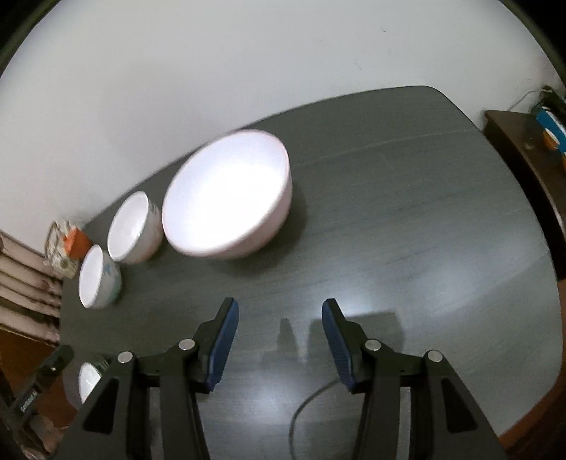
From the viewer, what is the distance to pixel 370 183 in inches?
9.86

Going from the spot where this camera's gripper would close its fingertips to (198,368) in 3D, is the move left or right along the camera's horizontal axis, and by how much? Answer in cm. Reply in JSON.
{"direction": "left", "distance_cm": 3.2}

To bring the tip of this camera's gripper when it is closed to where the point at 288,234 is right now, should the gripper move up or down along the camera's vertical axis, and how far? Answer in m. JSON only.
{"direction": "up", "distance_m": 0.046}

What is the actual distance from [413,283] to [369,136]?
22.1 cm

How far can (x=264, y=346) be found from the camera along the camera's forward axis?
213 mm

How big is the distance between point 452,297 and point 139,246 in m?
0.409

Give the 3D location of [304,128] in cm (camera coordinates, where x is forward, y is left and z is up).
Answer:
(32.7, -3.6, 18.8)

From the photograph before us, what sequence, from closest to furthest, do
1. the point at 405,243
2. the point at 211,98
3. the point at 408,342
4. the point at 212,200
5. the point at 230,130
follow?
1. the point at 408,342
2. the point at 405,243
3. the point at 212,200
4. the point at 211,98
5. the point at 230,130

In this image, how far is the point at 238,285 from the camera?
25.1 centimetres

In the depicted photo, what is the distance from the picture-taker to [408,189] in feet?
0.762

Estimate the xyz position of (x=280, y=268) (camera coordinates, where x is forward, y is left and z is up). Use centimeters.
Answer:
(24.3, 0.3, -2.9)

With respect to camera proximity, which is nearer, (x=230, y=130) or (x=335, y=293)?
(x=335, y=293)

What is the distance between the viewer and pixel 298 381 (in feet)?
0.616

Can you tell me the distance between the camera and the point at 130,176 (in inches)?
16.06

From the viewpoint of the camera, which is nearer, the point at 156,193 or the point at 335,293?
the point at 335,293

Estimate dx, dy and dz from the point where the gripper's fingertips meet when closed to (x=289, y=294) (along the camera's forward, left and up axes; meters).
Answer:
(0.099, -0.006, -0.018)

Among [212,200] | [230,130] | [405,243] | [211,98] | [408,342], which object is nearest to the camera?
[408,342]

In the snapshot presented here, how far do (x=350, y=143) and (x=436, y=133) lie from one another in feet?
0.491

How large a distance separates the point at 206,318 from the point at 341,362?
0.212m

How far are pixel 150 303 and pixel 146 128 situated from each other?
1.039 ft

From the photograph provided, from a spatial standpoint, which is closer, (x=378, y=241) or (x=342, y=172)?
(x=378, y=241)

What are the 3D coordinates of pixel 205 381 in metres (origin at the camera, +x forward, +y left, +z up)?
(0.060, 0.027, -0.047)

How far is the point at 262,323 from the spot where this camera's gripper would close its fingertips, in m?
0.110

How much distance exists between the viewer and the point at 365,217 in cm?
23.6

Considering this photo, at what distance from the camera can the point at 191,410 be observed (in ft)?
0.145

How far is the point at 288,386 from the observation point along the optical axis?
188 mm

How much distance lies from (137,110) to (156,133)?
0.217 feet
